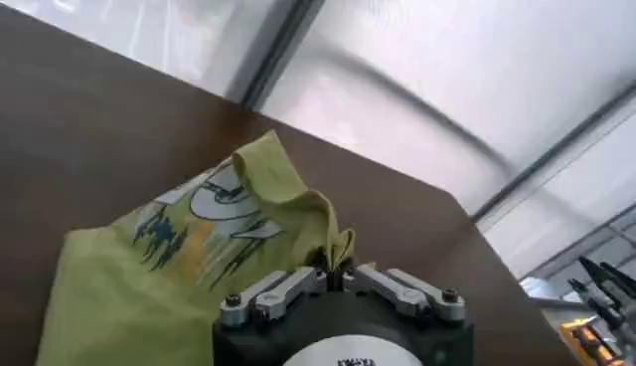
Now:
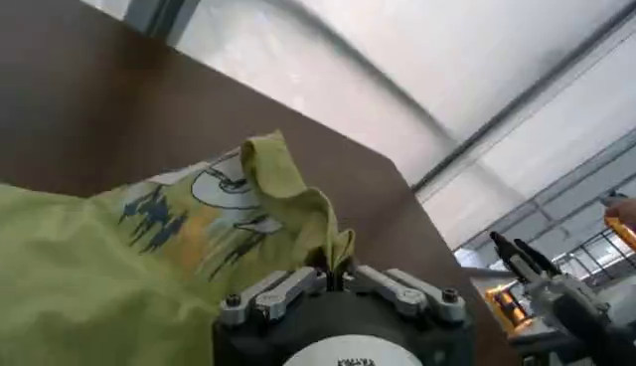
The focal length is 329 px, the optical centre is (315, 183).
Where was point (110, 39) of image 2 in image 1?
[230, 120]
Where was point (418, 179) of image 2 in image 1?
[478, 208]
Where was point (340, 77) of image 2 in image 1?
[400, 120]
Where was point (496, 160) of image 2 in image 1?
[563, 187]
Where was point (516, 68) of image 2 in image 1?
[577, 97]
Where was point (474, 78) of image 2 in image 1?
[532, 110]
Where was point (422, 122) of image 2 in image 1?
[481, 154]
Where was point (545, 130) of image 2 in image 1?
[616, 155]
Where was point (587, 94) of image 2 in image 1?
out of view
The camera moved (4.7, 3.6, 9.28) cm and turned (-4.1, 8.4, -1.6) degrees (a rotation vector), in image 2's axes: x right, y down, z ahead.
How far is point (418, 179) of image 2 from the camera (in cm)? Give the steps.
In image 1: (478, 208)
Lens distortion: small
Corrected for the turn = (478, 208) rotated by (4.1, -8.4, 1.6) degrees = (421, 187)
Parallax in y = 187 - 179 = 8 px, too small to triangulate
Depth ~ 136.1 cm
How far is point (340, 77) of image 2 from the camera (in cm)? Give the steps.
In image 1: (400, 120)
Lens distortion: small
Corrected for the turn = (400, 120) rotated by (4.1, -8.4, 1.6) degrees = (353, 99)
Parallax in y = 99 - 77 = 22 px
Pixels from centre = 99 - 183 = -84 px
Depth = (focal length * move down - pixels from centre * move ahead) / parallax = (329 * 3.6 - (-84) * 9.28) / 22 = (1184.4 - (-779.52)) / 22 = 1963.92 / 22 = 89.3 cm
